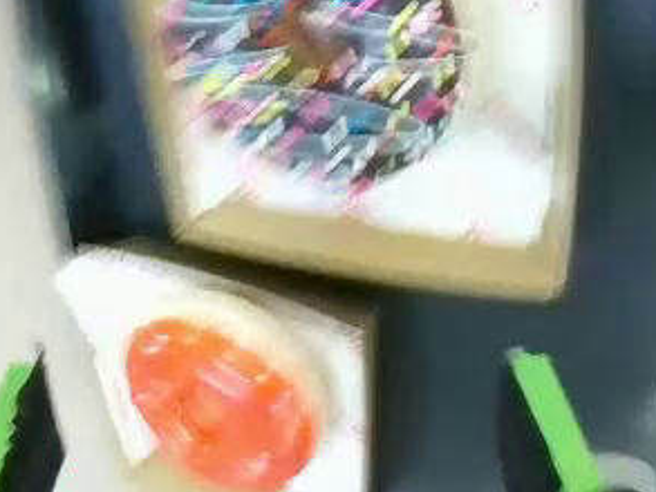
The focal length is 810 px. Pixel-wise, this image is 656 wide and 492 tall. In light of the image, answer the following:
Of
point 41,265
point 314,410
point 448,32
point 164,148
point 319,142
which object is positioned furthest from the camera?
point 41,265

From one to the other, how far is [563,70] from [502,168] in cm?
3.4

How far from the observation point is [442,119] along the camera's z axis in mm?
216

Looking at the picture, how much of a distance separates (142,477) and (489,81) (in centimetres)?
27.2

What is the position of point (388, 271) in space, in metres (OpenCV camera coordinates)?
(0.019, 0.008, 0.253)

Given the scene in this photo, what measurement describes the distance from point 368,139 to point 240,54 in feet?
0.14

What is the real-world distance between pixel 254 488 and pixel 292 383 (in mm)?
65

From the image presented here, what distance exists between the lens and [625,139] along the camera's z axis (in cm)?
23.0

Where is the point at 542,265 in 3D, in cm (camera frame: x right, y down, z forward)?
(6.4, 0.6, 23.5)

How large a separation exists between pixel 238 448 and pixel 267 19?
0.18m

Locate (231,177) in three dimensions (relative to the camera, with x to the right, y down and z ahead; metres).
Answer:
(-0.031, -0.022, 0.257)

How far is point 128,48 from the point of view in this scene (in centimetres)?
29.3

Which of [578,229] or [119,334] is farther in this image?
[119,334]

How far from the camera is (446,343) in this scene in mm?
296

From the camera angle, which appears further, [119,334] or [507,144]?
[119,334]

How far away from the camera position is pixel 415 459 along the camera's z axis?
33.1cm

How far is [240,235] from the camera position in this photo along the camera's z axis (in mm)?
265

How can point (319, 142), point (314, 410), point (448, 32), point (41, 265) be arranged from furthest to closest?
point (41, 265), point (314, 410), point (319, 142), point (448, 32)

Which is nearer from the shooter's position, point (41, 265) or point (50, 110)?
point (50, 110)

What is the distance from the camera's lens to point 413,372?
30.9cm

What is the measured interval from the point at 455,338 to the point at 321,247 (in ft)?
0.23

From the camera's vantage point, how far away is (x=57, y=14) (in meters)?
0.29

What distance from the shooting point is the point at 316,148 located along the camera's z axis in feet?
0.77
